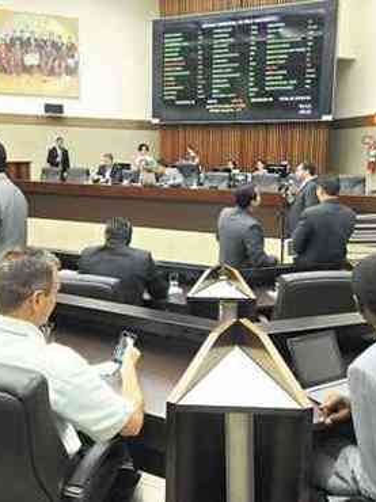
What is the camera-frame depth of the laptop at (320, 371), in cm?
202.9
